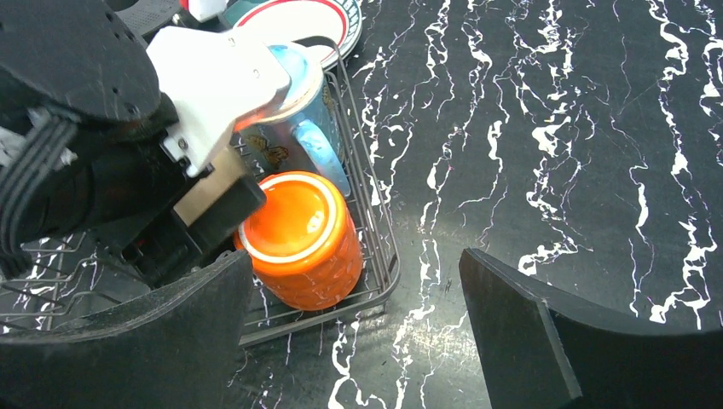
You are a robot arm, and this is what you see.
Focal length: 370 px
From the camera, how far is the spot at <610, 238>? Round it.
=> roughly 34 centimeters
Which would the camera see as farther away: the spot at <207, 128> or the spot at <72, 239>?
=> the spot at <72, 239>
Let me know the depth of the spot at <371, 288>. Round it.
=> roughly 34 centimeters
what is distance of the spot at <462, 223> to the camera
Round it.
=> roughly 36 centimeters
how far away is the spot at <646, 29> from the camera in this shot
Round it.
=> roughly 45 centimeters
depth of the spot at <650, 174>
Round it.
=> roughly 36 centimeters
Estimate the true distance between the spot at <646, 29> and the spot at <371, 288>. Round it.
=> roughly 46 centimeters
